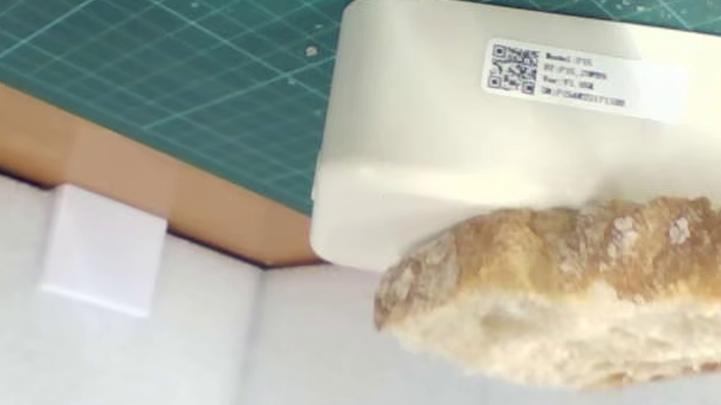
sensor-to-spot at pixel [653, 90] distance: 28.6cm
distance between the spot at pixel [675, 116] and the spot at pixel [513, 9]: 6.0cm
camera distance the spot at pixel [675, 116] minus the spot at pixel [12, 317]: -24.1cm
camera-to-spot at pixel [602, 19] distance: 29.0cm
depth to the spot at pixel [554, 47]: 28.7cm
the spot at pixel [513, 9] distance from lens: 28.9cm
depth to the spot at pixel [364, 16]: 29.2cm
